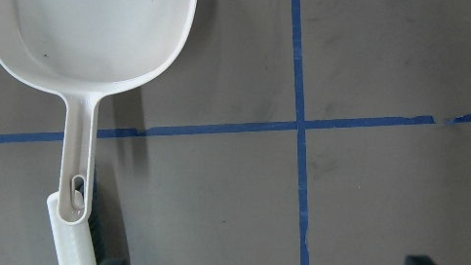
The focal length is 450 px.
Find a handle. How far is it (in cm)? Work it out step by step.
Location: (82, 109)
Edge pixels: (73, 223), (82, 97)
Span in pixels = √((82 - 73)² + (223 - 97)²) = 126 px
True span ≈ 12.5 cm
Distance = focal length × true span / span in pixels = 450 × 12.5 / 126 = 44.6 cm
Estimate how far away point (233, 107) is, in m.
0.519
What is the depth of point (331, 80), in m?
0.517
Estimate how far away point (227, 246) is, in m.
0.526
